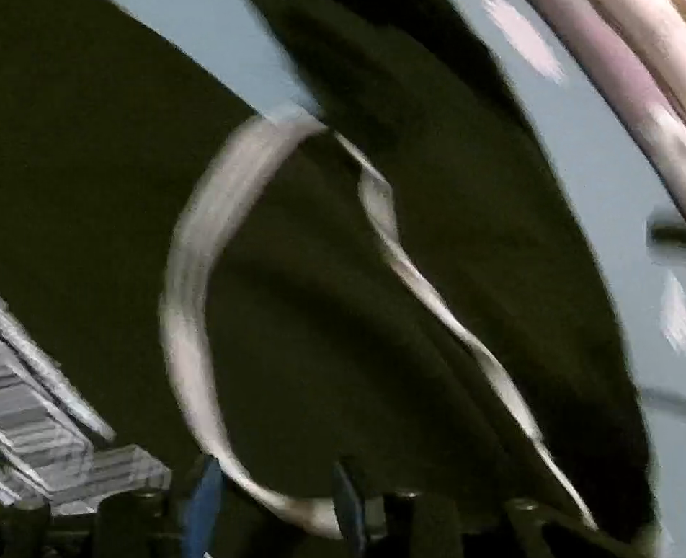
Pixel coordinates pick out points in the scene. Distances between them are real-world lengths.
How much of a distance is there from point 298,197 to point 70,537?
205 mm

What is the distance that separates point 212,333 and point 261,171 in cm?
8.9

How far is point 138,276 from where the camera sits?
200 millimetres

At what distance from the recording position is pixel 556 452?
29.3 cm

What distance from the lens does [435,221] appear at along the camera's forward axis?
1.037ft

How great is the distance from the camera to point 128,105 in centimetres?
23.1

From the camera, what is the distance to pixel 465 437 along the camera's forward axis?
255mm

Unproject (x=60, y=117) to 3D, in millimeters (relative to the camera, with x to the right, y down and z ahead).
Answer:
(-122, -75, 207)

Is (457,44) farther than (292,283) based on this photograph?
Yes

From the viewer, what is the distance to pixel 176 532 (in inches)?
3.17

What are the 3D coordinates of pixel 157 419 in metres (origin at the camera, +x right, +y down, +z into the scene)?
(-0.066, 0.049, 0.180)

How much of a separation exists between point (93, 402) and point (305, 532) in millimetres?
94

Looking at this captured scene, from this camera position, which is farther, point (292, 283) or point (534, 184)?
point (534, 184)

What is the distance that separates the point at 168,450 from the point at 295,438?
53 millimetres

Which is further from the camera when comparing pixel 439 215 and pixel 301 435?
pixel 439 215

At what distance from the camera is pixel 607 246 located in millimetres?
481

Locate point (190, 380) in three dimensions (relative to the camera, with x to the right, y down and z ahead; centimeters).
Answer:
(-5.7, 3.7, 19.3)

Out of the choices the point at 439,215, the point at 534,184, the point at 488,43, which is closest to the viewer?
the point at 439,215

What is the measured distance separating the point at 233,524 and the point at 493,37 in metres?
0.572

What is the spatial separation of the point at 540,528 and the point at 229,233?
18.2 centimetres

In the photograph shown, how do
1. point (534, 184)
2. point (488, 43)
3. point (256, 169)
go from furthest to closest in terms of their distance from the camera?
1. point (488, 43)
2. point (534, 184)
3. point (256, 169)

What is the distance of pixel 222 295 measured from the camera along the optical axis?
21.7cm

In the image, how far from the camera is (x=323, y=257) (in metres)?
0.254
